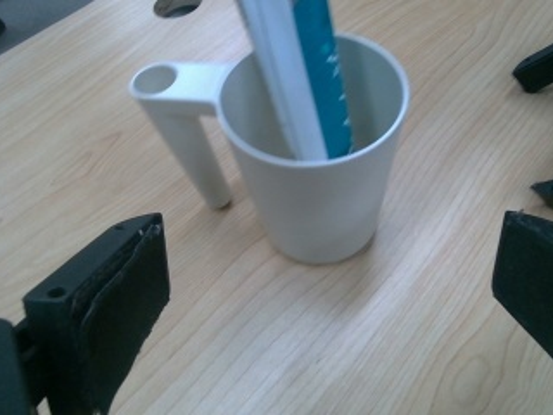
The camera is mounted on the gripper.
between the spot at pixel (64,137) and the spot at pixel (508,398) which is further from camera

The spot at pixel (64,137).

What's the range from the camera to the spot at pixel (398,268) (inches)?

Roughly 8.1 inches.

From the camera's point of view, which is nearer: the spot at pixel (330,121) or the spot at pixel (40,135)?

The spot at pixel (330,121).

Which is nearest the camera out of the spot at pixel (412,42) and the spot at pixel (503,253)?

The spot at pixel (503,253).

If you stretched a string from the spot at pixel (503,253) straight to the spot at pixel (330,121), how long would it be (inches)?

Roughly 3.6 inches.

